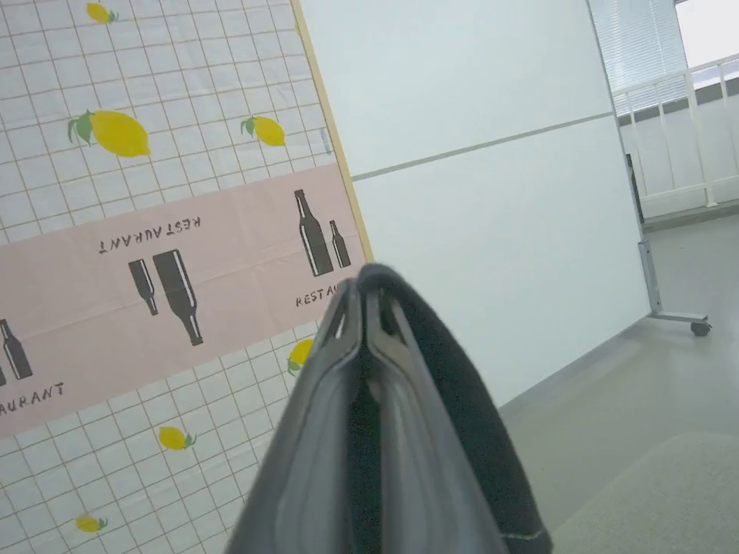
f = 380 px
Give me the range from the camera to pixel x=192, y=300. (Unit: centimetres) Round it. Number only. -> 67
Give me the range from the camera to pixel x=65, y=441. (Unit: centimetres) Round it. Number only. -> 60
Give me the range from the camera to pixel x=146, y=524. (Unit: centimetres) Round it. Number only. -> 66
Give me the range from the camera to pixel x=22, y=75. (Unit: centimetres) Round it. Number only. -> 53
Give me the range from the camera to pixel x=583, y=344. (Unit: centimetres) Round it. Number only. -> 135
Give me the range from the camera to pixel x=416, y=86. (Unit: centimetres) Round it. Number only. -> 100
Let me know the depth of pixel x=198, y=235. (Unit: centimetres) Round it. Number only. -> 66
